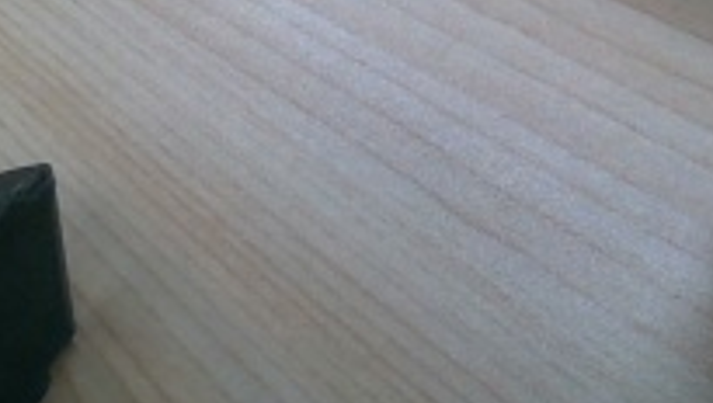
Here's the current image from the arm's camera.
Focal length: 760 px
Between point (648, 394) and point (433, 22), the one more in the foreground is point (648, 394).
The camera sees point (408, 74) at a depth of 113 mm.
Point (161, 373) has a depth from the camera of 97 mm.
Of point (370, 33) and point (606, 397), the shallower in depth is point (606, 397).
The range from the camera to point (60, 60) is 114 mm.
